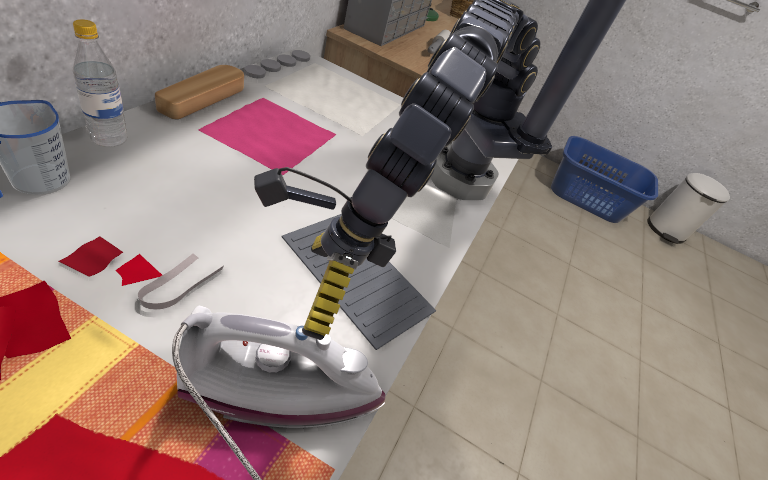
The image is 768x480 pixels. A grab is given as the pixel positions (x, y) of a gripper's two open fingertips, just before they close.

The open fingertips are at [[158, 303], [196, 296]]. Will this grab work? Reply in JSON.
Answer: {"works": false, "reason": "slips"}

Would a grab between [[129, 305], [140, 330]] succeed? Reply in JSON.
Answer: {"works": false, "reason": "misses"}

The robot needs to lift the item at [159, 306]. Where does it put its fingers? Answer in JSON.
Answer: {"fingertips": [[168, 288], [187, 311]]}

